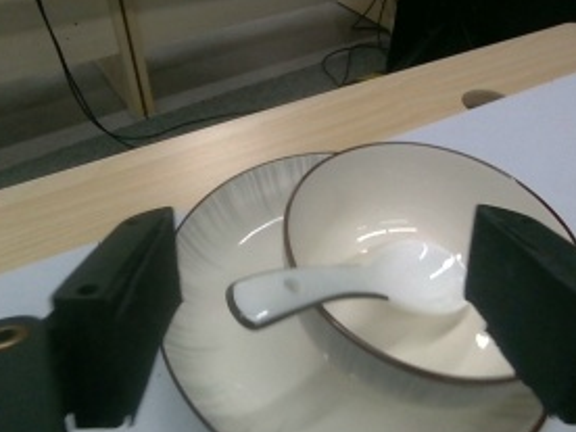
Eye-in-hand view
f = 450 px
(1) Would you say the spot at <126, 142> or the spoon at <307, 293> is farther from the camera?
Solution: The spot at <126, 142>
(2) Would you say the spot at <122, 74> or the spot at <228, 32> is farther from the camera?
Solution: The spot at <228, 32>
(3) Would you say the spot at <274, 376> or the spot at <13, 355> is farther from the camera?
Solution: The spot at <274, 376>
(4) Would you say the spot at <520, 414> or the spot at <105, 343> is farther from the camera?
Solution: The spot at <520, 414>
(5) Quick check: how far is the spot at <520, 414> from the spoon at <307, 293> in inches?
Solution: 4.1 in
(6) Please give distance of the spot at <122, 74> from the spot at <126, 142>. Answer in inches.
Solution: 8.7 in
